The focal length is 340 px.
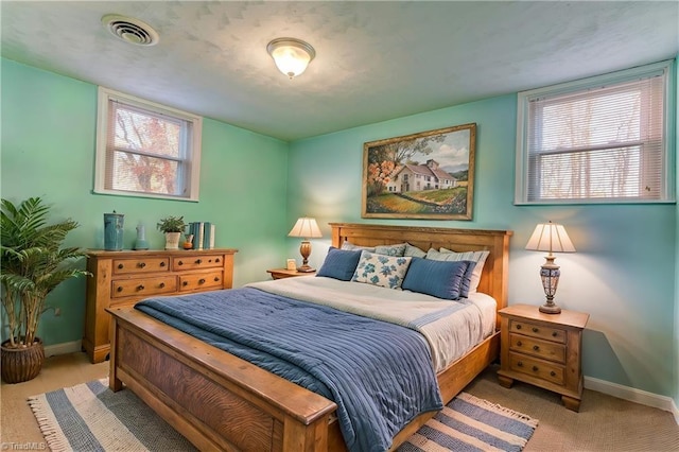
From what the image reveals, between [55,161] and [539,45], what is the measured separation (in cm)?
395

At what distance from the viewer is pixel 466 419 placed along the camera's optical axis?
2145 mm

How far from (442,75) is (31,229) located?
3.45 metres

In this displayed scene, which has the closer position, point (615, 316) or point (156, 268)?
point (615, 316)

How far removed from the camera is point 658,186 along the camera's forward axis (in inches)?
96.0

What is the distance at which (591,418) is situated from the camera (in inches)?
87.4

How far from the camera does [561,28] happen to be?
205 cm

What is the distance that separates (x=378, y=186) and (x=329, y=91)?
130 centimetres

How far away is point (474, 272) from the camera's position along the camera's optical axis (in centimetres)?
294

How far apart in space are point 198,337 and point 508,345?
2.26m

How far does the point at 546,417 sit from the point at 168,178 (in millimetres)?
4072

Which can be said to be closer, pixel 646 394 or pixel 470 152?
pixel 646 394

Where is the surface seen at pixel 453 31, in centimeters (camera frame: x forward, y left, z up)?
(212, -71, 122)

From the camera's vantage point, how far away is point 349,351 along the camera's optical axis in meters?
1.58

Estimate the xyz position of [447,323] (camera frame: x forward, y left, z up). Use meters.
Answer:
(2.20, -0.70, -0.63)

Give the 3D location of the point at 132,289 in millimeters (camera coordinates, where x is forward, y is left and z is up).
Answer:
(3098, 1900, -578)

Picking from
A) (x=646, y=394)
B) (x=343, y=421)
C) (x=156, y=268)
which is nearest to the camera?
(x=343, y=421)

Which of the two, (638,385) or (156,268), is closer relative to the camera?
(638,385)

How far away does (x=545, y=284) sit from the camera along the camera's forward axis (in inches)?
105

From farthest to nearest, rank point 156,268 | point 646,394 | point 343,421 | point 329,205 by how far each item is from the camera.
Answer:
point 329,205 → point 156,268 → point 646,394 → point 343,421

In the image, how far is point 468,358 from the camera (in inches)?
93.3

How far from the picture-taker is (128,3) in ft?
6.36

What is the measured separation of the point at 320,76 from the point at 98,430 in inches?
112
